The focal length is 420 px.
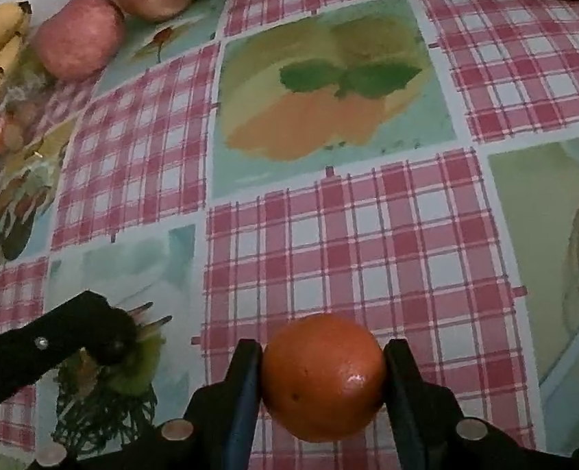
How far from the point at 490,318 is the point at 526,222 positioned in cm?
3.8

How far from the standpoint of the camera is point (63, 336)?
0.473 ft

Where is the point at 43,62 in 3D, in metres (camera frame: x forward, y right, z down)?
(0.291, -0.210, -0.145)

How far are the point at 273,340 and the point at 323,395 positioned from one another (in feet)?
0.070

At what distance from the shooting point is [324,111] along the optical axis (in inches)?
7.51

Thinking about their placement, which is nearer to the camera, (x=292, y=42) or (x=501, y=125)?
(x=501, y=125)

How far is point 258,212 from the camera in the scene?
0.183 meters

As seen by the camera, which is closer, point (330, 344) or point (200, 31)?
point (330, 344)

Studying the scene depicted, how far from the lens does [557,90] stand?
0.148 m

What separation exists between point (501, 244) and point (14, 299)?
0.938 ft

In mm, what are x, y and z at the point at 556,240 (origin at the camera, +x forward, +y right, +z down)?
(128, 95, 1)

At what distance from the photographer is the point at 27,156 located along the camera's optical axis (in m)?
0.305

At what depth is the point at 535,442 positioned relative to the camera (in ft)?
0.348

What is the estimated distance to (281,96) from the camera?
0.205 meters

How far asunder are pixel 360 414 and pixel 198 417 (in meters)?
0.043

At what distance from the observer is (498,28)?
173 mm

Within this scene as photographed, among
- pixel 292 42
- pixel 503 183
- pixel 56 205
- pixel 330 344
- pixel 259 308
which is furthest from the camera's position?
pixel 56 205

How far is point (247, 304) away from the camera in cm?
16.8

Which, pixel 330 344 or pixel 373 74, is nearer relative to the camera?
pixel 330 344

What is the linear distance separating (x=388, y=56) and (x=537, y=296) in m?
0.133

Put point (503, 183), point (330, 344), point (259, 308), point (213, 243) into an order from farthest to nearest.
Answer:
point (213, 243)
point (259, 308)
point (503, 183)
point (330, 344)

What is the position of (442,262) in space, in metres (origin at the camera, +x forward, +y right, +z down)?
(0.143, 0.055, 0.010)

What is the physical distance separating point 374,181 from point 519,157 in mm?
60
